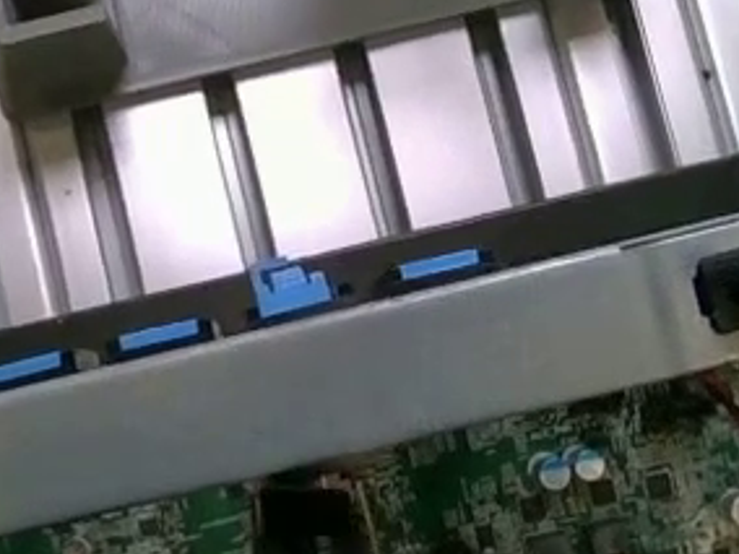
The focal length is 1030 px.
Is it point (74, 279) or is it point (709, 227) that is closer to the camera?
point (709, 227)

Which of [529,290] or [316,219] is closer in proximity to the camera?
[529,290]

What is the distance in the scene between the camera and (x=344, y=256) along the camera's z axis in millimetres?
282

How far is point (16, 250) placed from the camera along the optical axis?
0.935 feet

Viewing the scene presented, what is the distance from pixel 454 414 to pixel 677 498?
17.6cm

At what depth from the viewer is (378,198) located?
0.298m

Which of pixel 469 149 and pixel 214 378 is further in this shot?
pixel 469 149

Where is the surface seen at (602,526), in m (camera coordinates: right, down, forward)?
(0.059, 0.064, 0.275)

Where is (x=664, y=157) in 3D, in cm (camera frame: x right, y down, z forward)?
(8.4, -3.5, 30.8)

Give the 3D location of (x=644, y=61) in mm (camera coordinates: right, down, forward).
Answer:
(79, -63, 310)

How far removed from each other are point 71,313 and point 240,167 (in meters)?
0.064

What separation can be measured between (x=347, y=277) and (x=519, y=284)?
155mm

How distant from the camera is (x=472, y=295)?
12.5 centimetres

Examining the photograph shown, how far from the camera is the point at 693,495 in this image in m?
0.281

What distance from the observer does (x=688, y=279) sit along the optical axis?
12.9cm

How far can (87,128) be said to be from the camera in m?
0.290

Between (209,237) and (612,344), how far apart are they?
0.596 feet

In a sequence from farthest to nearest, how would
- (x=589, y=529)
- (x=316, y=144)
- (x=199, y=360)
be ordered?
(x=316, y=144) → (x=589, y=529) → (x=199, y=360)

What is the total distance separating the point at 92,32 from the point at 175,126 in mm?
45

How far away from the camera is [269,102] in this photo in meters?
0.295

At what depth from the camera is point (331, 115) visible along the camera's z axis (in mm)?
298

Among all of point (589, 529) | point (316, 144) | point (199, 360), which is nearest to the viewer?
point (199, 360)
